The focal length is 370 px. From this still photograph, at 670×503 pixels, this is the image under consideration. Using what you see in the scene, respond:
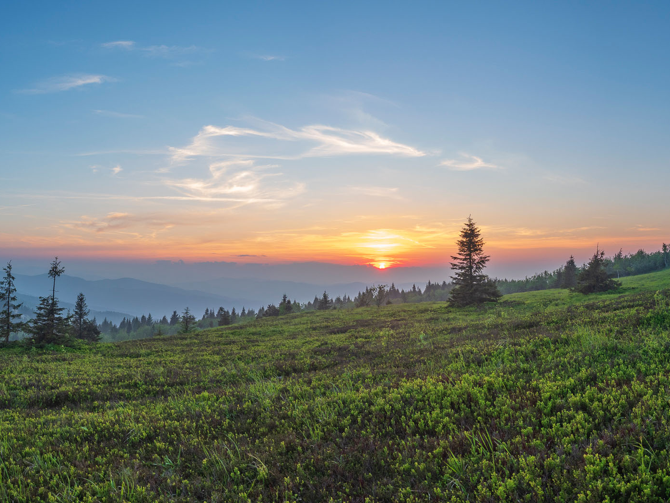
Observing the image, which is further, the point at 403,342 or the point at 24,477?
the point at 403,342

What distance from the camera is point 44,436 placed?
22.3ft

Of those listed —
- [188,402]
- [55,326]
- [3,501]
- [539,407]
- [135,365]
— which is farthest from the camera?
[55,326]

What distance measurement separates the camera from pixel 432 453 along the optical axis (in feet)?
17.9

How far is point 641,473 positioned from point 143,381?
13708 millimetres

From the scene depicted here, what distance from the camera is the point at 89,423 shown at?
7431 mm

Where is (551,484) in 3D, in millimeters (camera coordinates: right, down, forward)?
(2451, 2702, 4661)

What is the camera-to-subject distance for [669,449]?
5.01 meters

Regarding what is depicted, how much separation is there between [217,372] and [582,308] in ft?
60.0

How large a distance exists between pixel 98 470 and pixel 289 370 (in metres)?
8.97

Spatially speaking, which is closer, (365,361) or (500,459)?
(500,459)

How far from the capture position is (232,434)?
266 inches

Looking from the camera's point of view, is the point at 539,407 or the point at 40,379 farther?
the point at 40,379

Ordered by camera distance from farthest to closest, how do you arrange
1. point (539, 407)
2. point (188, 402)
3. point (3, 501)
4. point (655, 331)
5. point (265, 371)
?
point (265, 371), point (655, 331), point (188, 402), point (539, 407), point (3, 501)

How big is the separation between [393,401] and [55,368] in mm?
16339

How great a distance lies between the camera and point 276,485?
4972mm

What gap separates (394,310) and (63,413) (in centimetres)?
4325

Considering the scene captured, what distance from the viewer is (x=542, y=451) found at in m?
5.28

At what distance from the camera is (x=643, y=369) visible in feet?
25.8

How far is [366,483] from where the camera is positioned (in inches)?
197

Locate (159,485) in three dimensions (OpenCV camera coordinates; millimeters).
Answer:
(-2541, 3372, 4984)

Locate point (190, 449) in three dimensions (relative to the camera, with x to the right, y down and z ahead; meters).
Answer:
(-2.54, 3.47, 6.11)

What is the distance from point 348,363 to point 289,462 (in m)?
8.58
